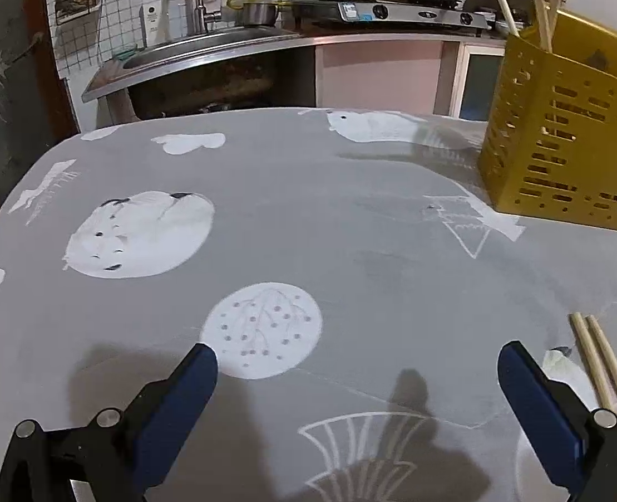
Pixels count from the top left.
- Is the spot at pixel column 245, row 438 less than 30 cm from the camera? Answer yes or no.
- Yes.
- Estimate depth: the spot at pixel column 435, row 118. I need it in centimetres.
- Depth: 32.8 cm.
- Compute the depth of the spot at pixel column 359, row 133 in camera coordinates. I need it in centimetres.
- About 30.6 cm from the camera.
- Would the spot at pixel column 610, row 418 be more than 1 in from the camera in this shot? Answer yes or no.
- Yes.
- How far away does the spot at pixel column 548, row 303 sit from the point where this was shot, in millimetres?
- Close to 167 mm.
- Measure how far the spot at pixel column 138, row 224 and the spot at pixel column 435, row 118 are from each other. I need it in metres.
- It comes to 0.301 m.
